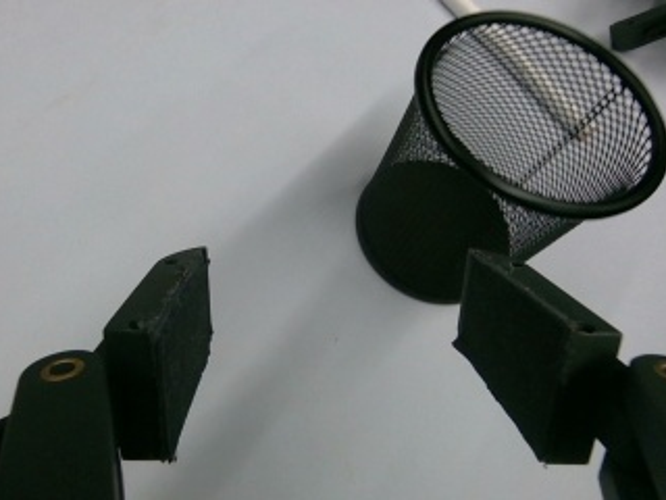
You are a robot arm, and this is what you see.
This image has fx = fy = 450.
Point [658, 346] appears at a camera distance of 24.9 cm.
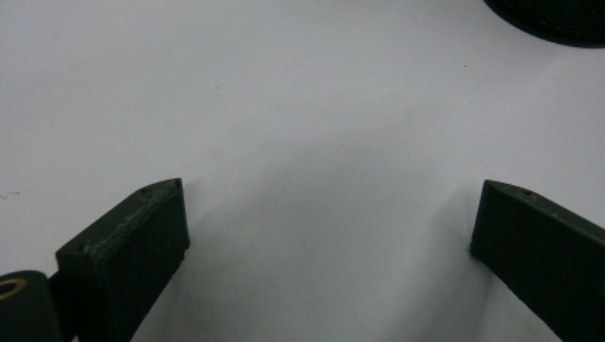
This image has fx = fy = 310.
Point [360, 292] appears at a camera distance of 9.6 cm.
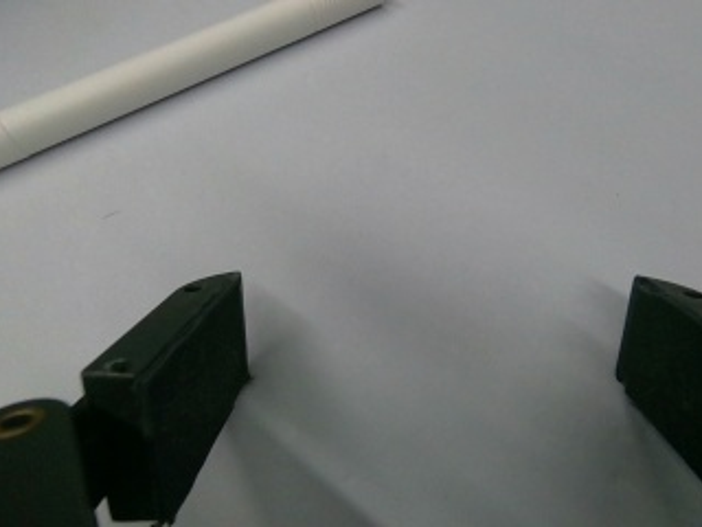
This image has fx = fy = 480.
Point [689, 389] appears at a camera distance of 6.7 cm.
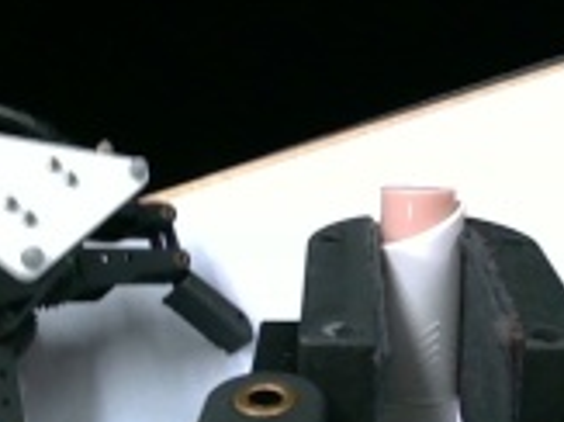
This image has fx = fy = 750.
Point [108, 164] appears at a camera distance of 26.6 cm.
